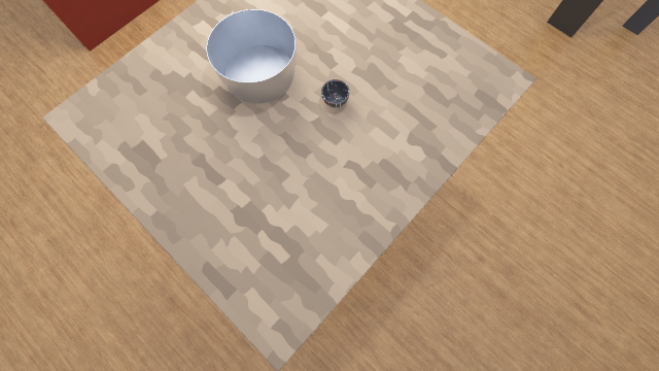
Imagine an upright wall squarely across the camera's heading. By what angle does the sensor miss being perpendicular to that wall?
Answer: 19 degrees
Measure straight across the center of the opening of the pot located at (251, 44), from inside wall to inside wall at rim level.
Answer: 236mm
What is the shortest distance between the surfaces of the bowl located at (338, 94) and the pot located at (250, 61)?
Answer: 92mm
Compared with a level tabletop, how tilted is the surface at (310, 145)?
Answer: 0 degrees
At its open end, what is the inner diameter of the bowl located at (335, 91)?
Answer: 72mm
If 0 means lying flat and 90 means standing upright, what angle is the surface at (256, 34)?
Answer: 81 degrees
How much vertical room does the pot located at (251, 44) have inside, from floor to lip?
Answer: 127mm
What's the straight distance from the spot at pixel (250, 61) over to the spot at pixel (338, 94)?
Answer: 289mm
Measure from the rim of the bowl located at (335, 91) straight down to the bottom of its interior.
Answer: 40mm
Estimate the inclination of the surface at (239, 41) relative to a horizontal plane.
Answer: 80 degrees
